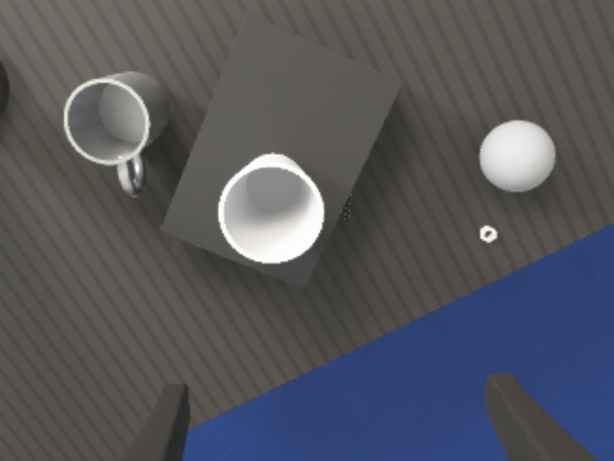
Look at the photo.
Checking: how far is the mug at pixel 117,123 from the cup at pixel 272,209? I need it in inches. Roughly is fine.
7 inches
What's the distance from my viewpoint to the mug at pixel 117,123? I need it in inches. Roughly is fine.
22 inches
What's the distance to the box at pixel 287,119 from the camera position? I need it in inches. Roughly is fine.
20 inches
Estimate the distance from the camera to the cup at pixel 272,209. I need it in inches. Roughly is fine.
20 inches
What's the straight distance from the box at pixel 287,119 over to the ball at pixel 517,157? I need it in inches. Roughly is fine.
8 inches
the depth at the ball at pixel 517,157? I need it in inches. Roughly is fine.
21 inches
